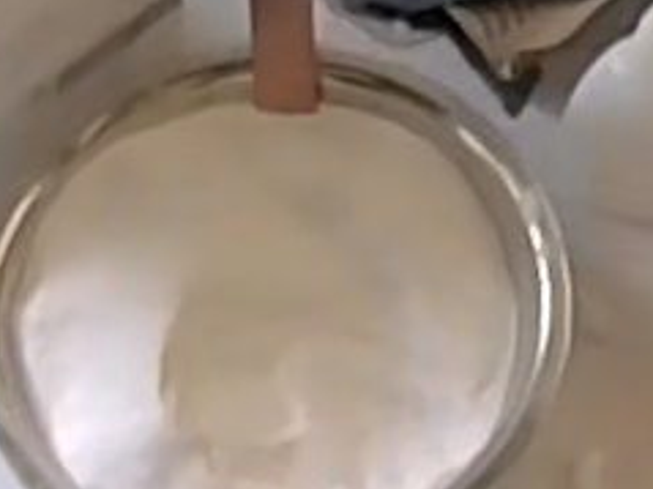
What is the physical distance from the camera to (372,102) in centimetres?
49.6

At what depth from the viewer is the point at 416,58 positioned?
0.537 metres

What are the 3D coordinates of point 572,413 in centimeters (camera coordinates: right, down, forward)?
(6.6, 4.5, 47.8)

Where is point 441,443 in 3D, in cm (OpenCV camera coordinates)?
(2.9, 4.9, 44.4)

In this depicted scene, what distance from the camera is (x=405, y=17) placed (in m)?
0.547

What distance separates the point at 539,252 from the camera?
466mm

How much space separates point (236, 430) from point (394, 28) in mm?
164

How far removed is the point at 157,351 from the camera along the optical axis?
1.469 feet

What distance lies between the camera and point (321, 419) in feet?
1.480

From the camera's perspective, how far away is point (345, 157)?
1.611 ft

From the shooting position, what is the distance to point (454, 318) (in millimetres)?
462

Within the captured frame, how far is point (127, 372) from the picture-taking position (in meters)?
0.448

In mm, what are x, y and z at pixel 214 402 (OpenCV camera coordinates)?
(-28, 39, 442)
